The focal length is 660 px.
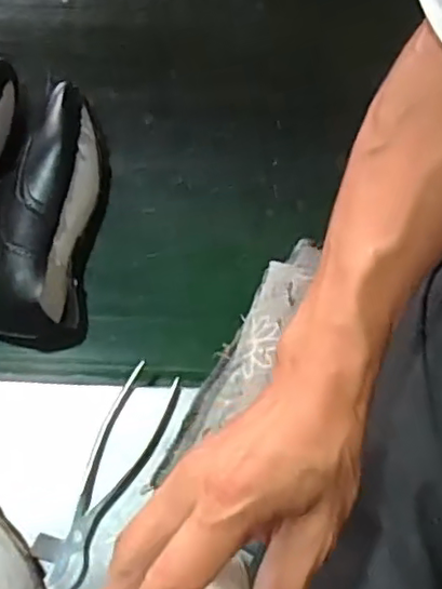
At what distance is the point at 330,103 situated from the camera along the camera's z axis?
0.724 m

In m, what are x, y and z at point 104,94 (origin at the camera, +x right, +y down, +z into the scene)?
(-0.131, -0.226, 0.714)

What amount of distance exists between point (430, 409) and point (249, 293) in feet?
0.853

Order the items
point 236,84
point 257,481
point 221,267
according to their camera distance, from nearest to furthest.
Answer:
point 257,481
point 221,267
point 236,84

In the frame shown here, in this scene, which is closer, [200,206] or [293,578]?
[293,578]

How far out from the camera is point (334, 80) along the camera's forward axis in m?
0.733

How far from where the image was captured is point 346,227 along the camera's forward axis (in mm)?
371

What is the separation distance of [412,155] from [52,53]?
52.2 centimetres

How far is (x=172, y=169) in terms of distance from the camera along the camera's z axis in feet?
2.289

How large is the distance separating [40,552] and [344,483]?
31.0 cm

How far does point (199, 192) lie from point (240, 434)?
406mm

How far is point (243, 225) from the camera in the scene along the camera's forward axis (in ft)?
2.215

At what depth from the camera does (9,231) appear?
0.591 m

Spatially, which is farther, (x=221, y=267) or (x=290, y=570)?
(x=221, y=267)

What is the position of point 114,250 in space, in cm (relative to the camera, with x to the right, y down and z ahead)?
(-10.9, -4.7, 66.4)

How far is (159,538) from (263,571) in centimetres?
5.0

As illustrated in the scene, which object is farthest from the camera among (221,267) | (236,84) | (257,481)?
(236,84)

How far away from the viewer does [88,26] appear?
0.758 metres

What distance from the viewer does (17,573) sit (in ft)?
1.606

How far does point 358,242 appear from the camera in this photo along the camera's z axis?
362 millimetres

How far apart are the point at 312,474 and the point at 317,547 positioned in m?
0.034

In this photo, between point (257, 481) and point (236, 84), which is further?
point (236, 84)

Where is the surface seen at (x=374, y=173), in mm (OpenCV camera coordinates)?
(86, -69, 368)
